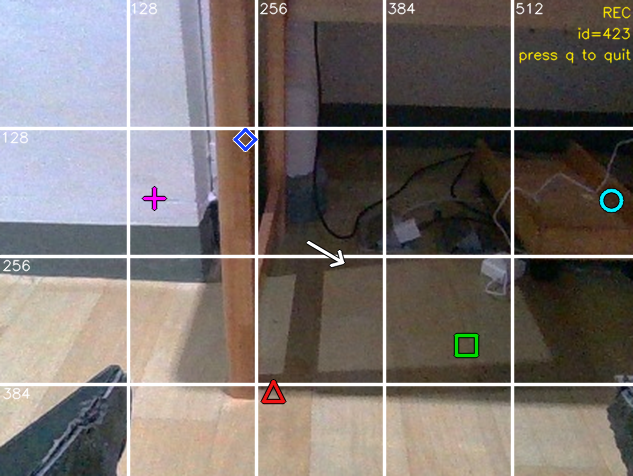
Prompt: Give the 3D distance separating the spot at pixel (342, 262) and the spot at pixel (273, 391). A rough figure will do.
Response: 35 cm.

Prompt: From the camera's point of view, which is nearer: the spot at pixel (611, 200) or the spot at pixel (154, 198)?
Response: The spot at pixel (154, 198).

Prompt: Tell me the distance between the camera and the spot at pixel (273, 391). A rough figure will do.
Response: 82 cm.

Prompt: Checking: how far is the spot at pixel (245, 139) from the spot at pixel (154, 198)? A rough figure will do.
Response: 45 cm.

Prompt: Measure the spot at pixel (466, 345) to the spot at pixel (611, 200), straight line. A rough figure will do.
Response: 54 cm.

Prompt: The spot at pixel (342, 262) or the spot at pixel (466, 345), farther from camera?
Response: The spot at pixel (342, 262).

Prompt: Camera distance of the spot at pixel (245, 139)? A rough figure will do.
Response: 64 cm.

